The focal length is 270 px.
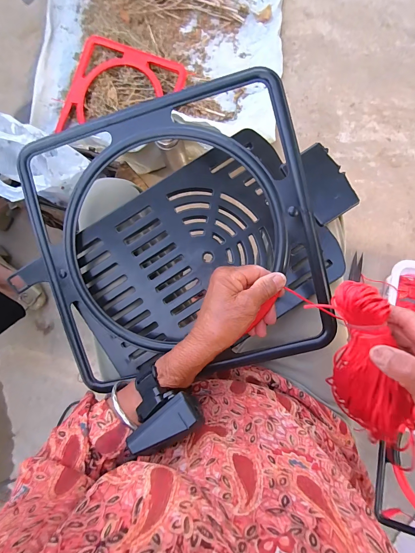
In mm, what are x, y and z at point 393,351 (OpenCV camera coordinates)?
(160, 65, 233)

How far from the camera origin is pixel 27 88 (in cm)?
90.2

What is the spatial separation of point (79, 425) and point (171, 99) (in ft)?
1.185

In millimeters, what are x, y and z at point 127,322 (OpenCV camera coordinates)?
(-108, 61, 363)

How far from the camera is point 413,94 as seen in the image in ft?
2.731

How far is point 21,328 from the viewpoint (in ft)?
2.767

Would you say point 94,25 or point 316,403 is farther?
point 94,25

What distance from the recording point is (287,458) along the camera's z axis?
0.842 feet

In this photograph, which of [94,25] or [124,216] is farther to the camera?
[94,25]

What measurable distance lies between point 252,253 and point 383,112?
32.38 inches

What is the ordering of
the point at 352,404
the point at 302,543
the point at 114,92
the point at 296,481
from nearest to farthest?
the point at 302,543, the point at 296,481, the point at 352,404, the point at 114,92

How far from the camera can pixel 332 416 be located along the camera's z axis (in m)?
0.344

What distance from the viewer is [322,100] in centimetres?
84.3

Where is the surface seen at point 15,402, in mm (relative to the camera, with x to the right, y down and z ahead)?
(-607, 398, 860)

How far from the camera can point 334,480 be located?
0.234 meters

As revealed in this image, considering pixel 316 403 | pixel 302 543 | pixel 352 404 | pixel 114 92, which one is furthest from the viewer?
pixel 114 92

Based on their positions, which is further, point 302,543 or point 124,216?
point 124,216

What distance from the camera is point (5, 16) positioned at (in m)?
0.906

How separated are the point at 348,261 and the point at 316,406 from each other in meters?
0.565

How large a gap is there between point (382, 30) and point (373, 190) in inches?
20.82

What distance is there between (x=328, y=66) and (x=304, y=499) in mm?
1098

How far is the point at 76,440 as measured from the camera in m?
0.270

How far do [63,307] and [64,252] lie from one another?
0.070 m
